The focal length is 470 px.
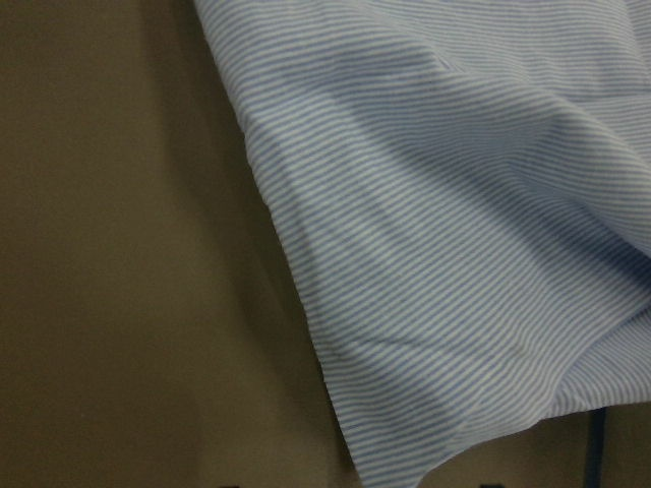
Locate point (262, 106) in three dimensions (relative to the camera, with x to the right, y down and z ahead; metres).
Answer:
(-0.022, -0.049, 0.166)

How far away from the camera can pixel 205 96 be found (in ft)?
0.58

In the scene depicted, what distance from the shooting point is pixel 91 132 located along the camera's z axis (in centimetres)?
16.0

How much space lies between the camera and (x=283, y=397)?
17.3 centimetres

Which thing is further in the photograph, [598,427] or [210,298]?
[598,427]

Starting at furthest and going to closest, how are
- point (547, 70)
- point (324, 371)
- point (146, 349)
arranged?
point (547, 70) → point (324, 371) → point (146, 349)

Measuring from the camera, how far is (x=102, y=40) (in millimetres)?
165

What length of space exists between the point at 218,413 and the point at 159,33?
138mm

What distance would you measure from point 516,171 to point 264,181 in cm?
10.7

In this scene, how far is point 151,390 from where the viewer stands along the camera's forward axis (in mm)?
157

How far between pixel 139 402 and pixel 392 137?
0.426ft

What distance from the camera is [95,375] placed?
0.15 m

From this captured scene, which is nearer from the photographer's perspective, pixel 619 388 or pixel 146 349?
pixel 146 349

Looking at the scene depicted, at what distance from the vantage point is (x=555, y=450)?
0.695 ft

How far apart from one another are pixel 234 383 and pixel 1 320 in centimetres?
7.6

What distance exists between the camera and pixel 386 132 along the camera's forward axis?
0.593 feet

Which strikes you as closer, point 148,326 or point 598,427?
point 148,326

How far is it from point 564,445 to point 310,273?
14.5 centimetres

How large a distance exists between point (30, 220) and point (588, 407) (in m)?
0.22

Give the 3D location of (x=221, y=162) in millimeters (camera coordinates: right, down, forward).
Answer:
(-39, -32, 176)

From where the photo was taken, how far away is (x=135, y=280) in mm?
160

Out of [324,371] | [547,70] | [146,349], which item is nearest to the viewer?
[146,349]

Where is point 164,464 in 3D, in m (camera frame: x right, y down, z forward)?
(-0.053, 0.072, 0.156)
